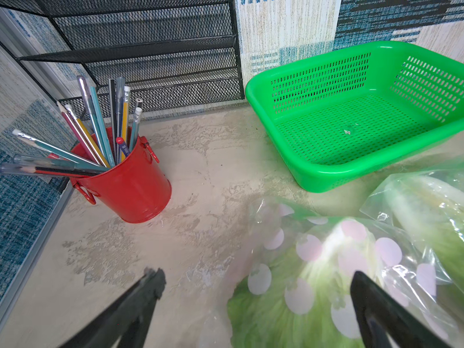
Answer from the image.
In which lateral direction, left or right, does the green basket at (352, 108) sit relative to the gripper?
right

Give the lateral move that would center the gripper on the bagged cabbage at (285, 305). Use metres.
right 0.024

Is the bagged cabbage at (285, 305) beyond where the jaws end up after a 0.02 m advance along their pointing direction?
yes

What's the distance from my viewpoint to the green basket? Use metres. Digits only.
0.438

Teleop question: on the wrist feed, do I drive up or down to aim at the bagged cabbage at (285, 305)?
down

